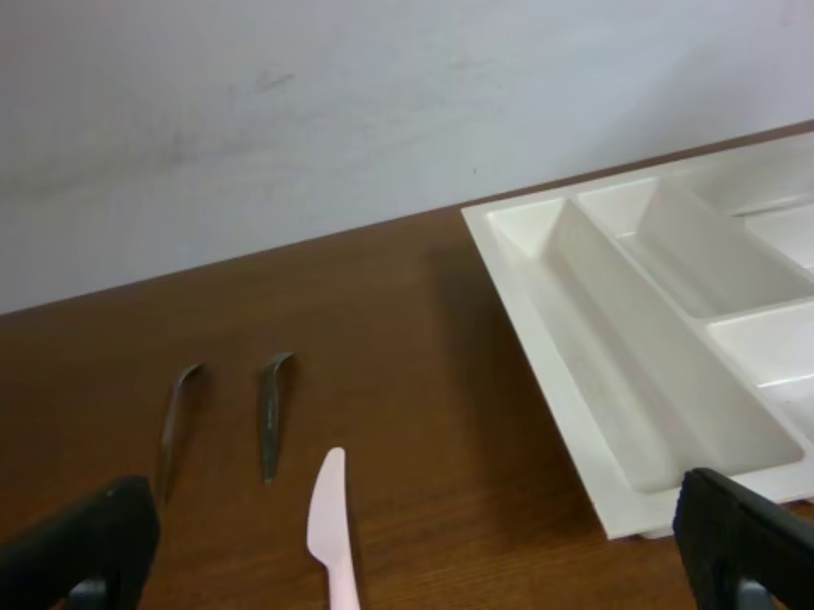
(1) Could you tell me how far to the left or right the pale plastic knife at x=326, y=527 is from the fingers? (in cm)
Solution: That's 5.0 centimetres to the left.
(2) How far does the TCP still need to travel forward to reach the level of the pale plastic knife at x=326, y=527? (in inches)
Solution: 5.5 inches ahead.
